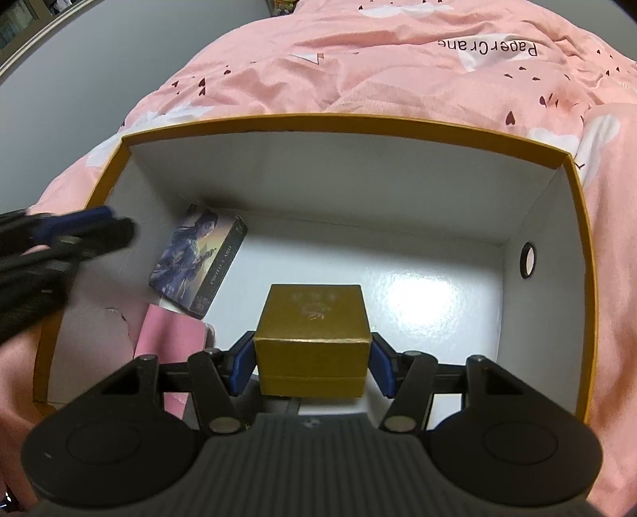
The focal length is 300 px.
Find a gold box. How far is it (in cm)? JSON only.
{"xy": [313, 336], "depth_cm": 12.0}
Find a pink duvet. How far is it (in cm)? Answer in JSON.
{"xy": [501, 65], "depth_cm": 25.8}
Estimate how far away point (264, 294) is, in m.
0.22
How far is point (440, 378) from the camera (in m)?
0.09
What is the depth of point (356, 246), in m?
0.22
